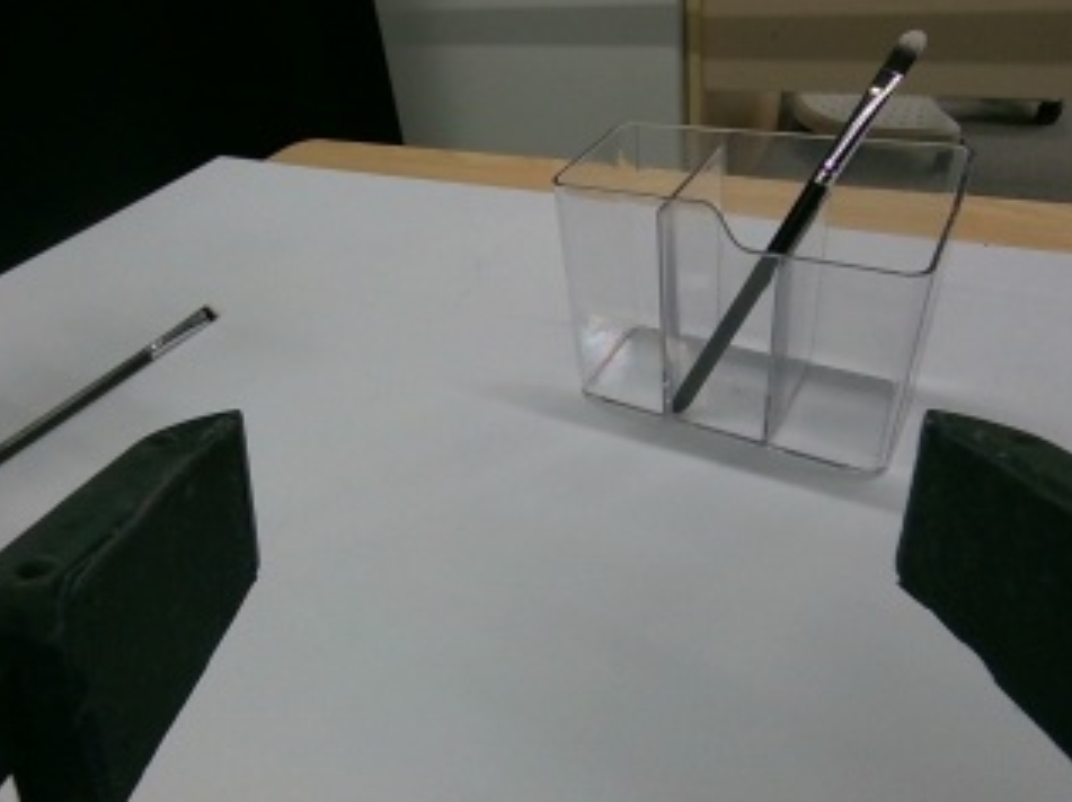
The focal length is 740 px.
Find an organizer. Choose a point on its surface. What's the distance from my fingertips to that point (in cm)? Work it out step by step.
Where the fingertips would meet: pixel (566, 451), depth ≈ 11.2 cm
Organizer: pixel (678, 194), depth ≈ 25.8 cm
Ahead = object depth - fingertip depth = 25.8 - 11.2 = 14.6 cm
Right of the fingertips ≈ 5.1 cm
Down from the fingertips ≈ -8.0 cm
Total distance = √(ahead² + right² + down²) = √(14.6² + 5.1² + (-8.0)²) = 17.4 cm
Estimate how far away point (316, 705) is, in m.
0.232
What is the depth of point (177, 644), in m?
0.075
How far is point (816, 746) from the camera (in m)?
0.199
